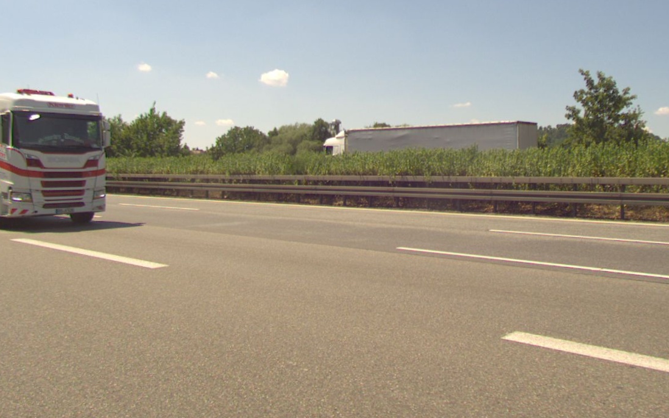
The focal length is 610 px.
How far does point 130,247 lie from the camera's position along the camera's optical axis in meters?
12.6

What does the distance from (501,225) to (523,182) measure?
2.45 meters

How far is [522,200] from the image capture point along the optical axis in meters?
18.0

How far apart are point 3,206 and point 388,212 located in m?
12.0

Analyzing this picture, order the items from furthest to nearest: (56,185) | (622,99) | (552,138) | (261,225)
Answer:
(622,99)
(552,138)
(56,185)
(261,225)

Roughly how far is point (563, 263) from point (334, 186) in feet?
51.8

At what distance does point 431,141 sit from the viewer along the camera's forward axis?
127ft

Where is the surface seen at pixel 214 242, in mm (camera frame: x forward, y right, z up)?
(13257, -2521, -674)

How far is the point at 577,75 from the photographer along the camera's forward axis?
131 feet

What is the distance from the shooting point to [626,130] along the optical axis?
125ft

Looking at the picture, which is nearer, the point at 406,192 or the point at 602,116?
the point at 406,192

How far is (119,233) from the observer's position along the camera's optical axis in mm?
15590

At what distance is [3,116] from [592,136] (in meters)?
34.4

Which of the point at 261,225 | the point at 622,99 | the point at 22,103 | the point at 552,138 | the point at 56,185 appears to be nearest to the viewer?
the point at 261,225

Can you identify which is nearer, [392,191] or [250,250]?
[250,250]

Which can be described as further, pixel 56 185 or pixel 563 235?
pixel 56 185

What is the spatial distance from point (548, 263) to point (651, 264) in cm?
158

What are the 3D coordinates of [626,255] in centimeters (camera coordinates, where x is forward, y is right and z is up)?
(1021, 502, -79)

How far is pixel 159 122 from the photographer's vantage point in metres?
78.2

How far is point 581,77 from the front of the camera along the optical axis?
4003cm

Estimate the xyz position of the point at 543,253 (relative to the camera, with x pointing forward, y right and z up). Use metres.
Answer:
(10.83, 3.79, -0.77)

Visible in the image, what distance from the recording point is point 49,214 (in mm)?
18808

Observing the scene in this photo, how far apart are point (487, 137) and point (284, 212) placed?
1763 centimetres
